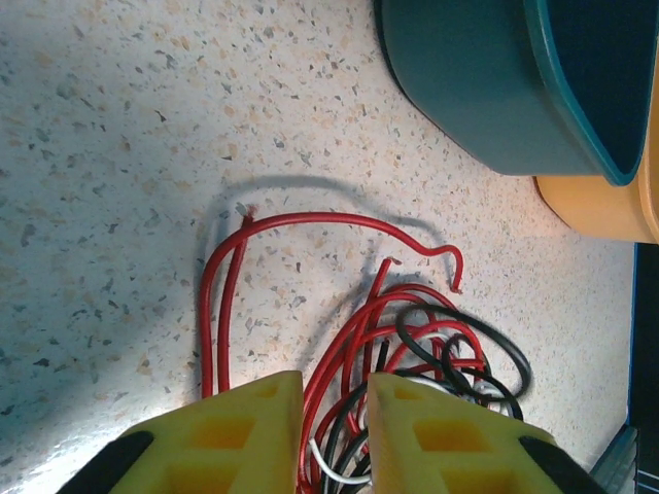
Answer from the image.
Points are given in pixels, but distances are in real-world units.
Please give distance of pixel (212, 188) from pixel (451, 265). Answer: 13.6 centimeters.
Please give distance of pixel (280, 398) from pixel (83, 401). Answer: 5.5 centimeters.
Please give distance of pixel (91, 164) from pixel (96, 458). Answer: 6.7 centimeters.
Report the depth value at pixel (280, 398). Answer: 7.5 centimeters.
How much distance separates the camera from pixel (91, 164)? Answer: 9.5 centimeters.
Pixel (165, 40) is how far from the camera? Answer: 10.6 centimeters.
